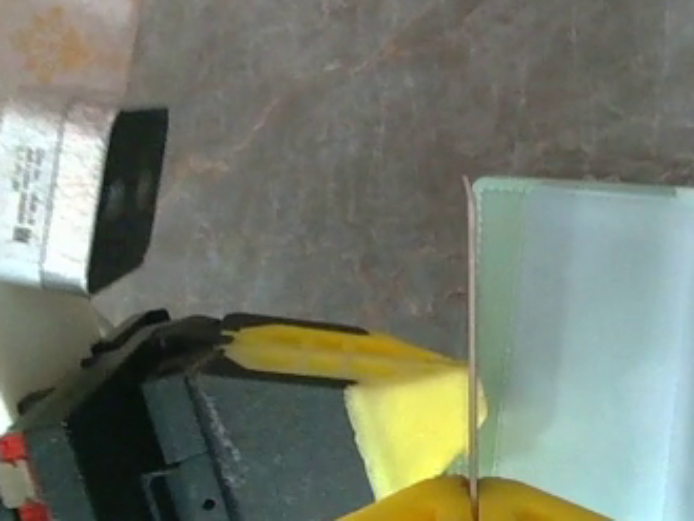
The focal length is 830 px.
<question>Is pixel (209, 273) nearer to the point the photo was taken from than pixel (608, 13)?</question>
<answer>no</answer>
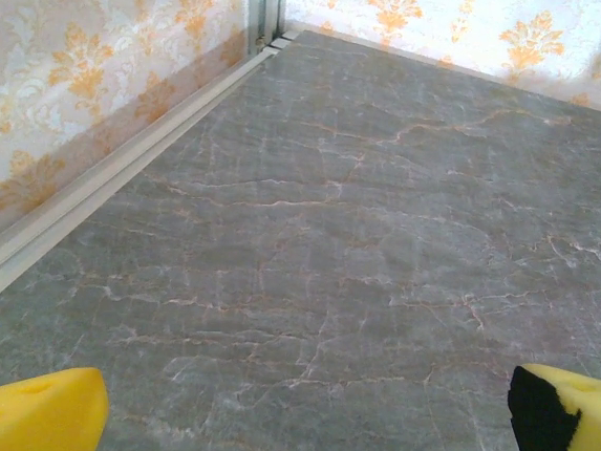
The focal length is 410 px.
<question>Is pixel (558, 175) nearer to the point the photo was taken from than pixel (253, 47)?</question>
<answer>yes</answer>
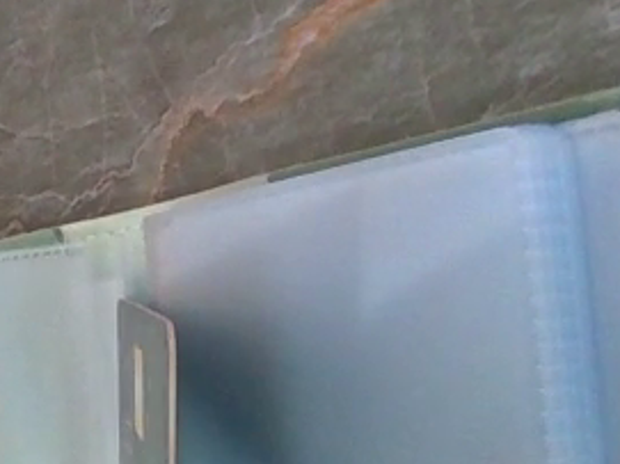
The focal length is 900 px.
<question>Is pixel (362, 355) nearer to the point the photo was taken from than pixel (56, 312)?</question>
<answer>yes</answer>
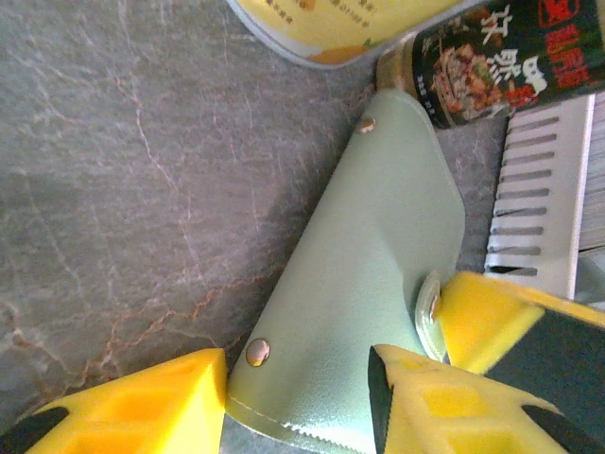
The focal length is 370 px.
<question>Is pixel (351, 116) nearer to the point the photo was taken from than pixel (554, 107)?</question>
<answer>yes</answer>
